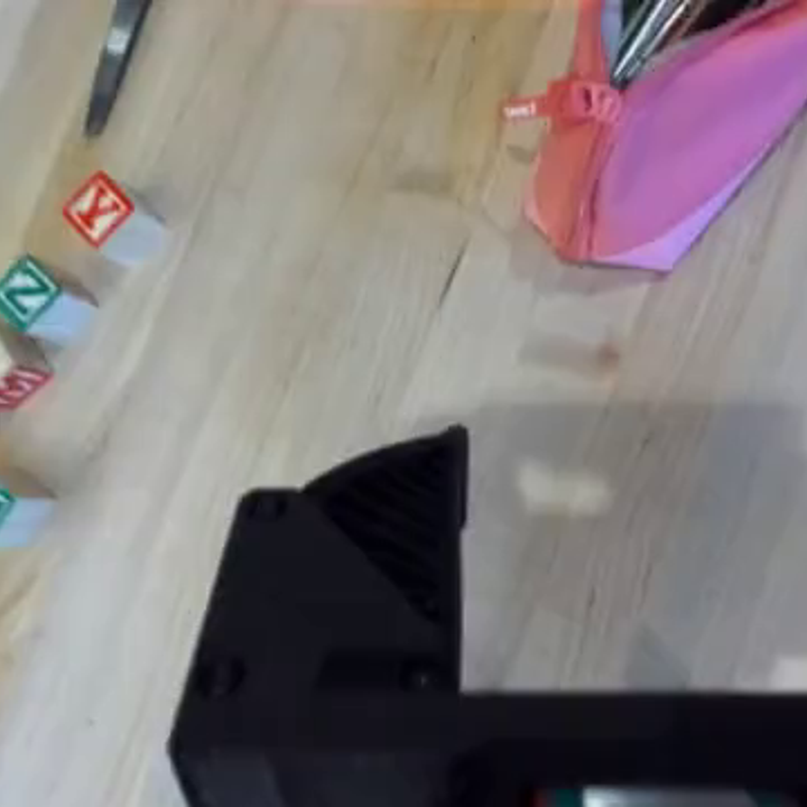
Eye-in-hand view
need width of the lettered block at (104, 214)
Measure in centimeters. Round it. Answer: 3
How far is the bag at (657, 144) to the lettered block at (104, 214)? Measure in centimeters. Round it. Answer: 26
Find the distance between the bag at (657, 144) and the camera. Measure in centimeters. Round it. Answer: 32
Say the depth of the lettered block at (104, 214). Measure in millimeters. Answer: 395
